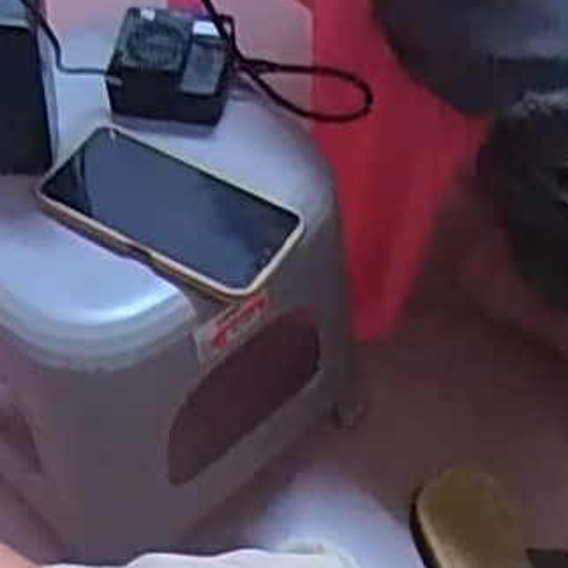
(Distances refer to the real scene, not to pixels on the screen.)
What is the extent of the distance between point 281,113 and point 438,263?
0.266 meters

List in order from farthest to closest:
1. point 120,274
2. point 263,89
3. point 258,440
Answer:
point 258,440 → point 263,89 → point 120,274

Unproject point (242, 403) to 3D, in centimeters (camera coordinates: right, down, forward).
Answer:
(-3.1, 9.0, 83.1)

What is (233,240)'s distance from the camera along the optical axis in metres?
0.696

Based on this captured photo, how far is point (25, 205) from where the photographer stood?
2.380 ft

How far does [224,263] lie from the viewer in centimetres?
67.8

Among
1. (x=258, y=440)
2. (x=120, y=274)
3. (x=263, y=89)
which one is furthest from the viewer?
(x=258, y=440)

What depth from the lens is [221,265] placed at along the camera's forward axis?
67.8cm

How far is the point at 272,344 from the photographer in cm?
78.8

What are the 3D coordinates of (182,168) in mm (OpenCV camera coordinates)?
(-69, -78, 749)

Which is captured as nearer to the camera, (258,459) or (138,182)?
(138,182)

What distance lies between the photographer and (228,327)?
2.288 feet

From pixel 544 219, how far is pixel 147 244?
1.178ft

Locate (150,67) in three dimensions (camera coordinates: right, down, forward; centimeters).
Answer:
(-9.0, -14.4, 74.9)

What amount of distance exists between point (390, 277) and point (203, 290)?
37.3 centimetres

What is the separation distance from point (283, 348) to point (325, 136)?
0.560ft

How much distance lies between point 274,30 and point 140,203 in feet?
0.841

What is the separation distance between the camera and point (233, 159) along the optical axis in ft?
2.494

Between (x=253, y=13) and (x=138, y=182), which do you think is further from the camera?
(x=253, y=13)

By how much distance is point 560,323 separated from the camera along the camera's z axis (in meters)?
0.992

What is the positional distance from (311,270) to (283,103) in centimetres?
12.1

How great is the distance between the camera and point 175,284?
690 mm
